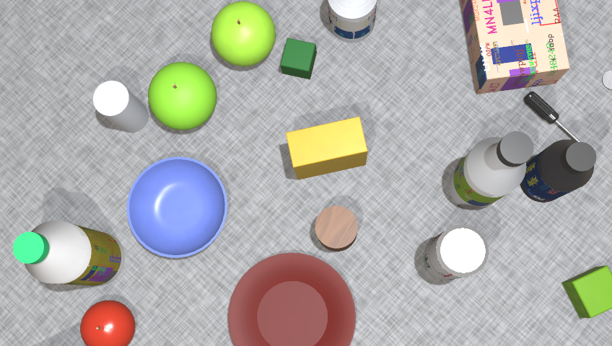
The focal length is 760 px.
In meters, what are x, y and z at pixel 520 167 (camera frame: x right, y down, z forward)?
(0.210, -0.005, 0.739)

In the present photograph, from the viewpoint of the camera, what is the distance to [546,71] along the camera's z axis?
0.862m

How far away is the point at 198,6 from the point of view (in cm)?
96.5

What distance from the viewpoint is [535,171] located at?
83.2 cm

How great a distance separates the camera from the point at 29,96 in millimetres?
956

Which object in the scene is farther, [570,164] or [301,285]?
[301,285]

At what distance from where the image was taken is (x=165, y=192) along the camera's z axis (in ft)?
3.027

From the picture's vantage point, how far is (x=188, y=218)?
36.06 inches

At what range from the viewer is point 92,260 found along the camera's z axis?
2.630 feet

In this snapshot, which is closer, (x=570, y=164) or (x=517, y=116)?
(x=570, y=164)

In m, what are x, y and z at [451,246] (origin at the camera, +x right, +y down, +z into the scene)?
(0.147, 0.074, 0.766)

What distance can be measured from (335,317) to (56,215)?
0.364 metres

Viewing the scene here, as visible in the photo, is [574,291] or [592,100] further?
[592,100]

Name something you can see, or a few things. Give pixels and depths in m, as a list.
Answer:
- box (328, 148): 0.834 m
- screwdriver (545, 111): 0.903 m

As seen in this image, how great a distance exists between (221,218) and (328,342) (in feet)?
0.626

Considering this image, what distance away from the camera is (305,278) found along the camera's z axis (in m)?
0.894

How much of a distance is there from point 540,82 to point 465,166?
0.197 metres

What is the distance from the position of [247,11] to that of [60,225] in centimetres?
32.5
